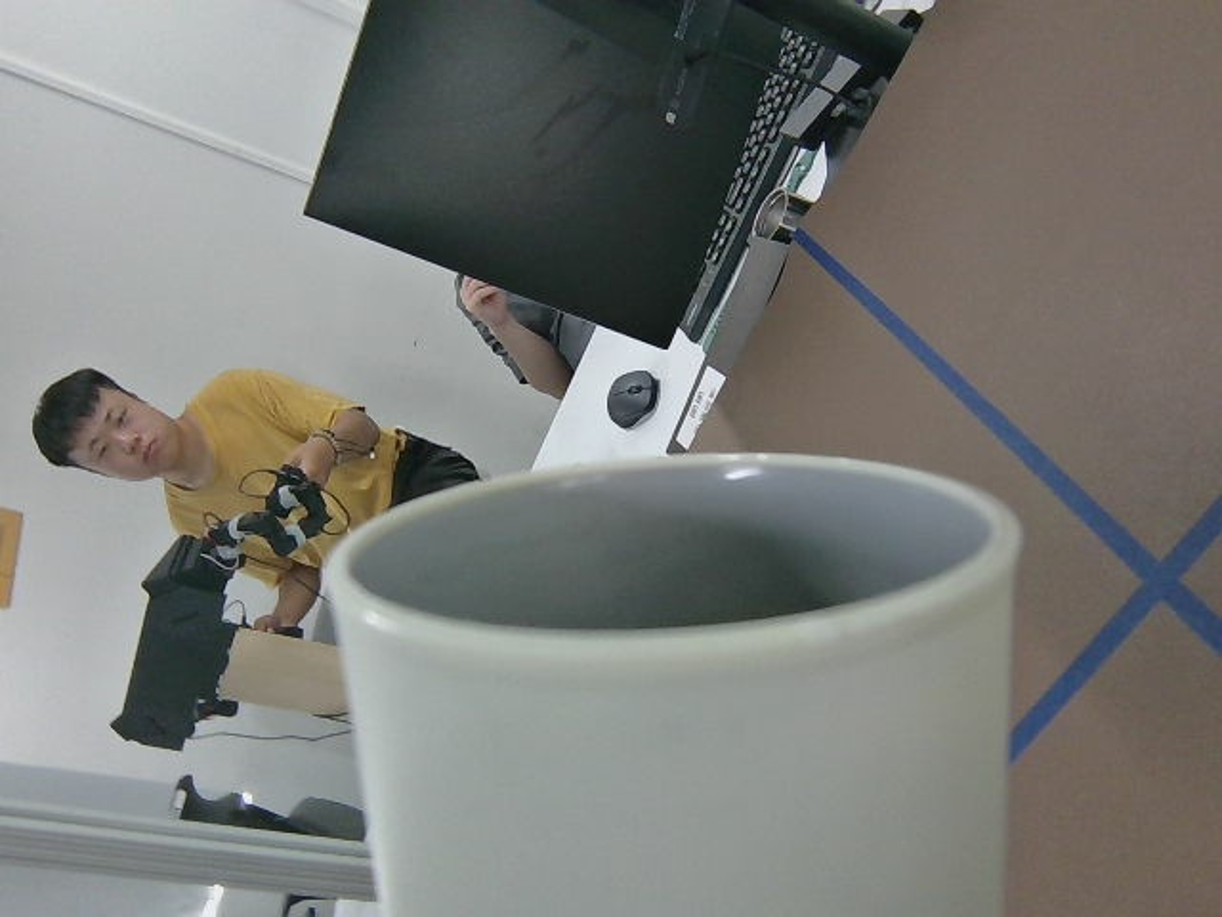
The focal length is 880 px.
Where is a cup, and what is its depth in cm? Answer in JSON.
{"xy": [701, 686], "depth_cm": 7.9}
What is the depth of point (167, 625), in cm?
150.9
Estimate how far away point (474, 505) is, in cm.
13.7
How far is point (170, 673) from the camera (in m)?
1.55
